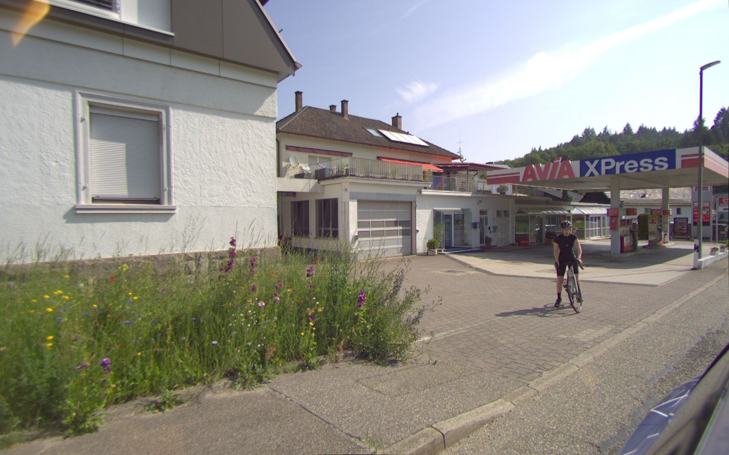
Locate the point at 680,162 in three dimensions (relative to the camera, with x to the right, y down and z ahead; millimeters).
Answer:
(15157, -2754, 17809)

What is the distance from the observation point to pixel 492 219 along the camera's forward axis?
1066 inches

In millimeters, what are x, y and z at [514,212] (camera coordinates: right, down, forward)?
(11827, -785, 28742)

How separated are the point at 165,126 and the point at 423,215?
56.1 ft

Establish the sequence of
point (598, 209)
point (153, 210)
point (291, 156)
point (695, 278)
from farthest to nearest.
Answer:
point (598, 209)
point (291, 156)
point (695, 278)
point (153, 210)

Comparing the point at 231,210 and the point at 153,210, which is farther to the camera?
the point at 231,210

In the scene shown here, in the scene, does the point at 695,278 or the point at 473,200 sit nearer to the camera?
the point at 695,278

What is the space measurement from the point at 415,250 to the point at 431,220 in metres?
2.14

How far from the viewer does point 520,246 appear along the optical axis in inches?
1045

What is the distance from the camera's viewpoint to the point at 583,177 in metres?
24.7

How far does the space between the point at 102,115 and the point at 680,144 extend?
74.6ft

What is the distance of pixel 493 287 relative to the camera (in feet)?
35.5

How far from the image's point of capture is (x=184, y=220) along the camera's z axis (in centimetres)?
669

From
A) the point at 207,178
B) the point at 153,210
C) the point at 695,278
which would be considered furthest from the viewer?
the point at 695,278

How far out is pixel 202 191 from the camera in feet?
22.6

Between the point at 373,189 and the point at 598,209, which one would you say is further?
the point at 598,209

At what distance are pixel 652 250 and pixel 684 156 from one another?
8.51m

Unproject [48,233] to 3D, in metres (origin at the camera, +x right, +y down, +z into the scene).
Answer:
(-4.60, 0.15, 5.56)

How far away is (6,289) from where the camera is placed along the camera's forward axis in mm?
2957

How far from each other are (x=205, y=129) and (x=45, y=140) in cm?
231

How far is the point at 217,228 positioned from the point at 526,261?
15227 mm

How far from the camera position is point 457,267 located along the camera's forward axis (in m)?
16.2

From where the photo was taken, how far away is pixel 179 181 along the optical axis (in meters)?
6.65
